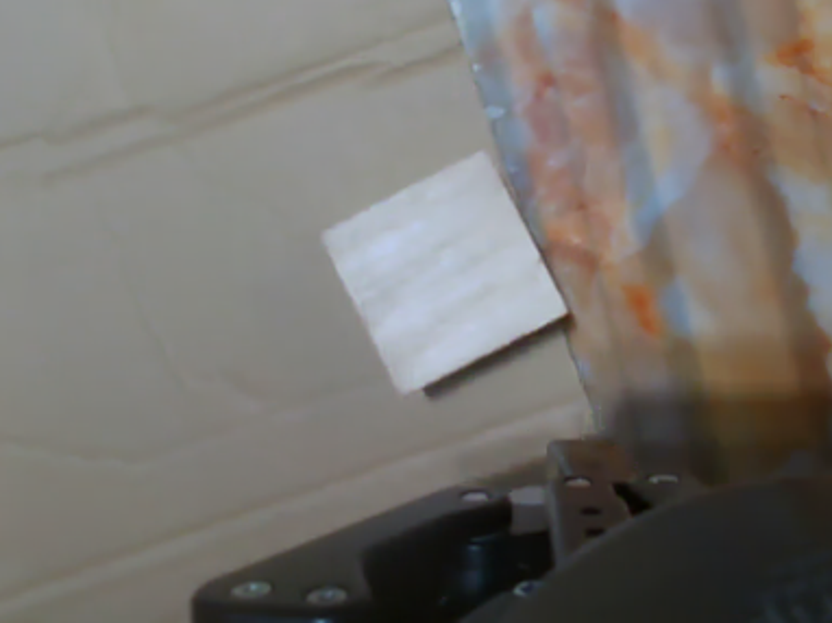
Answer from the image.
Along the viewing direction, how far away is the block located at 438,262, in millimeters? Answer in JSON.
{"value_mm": 311}
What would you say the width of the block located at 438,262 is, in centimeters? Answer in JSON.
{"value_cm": 5.9}
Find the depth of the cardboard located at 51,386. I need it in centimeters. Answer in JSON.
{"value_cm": 37.7}
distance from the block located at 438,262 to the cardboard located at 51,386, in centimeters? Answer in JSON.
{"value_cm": 16.8}
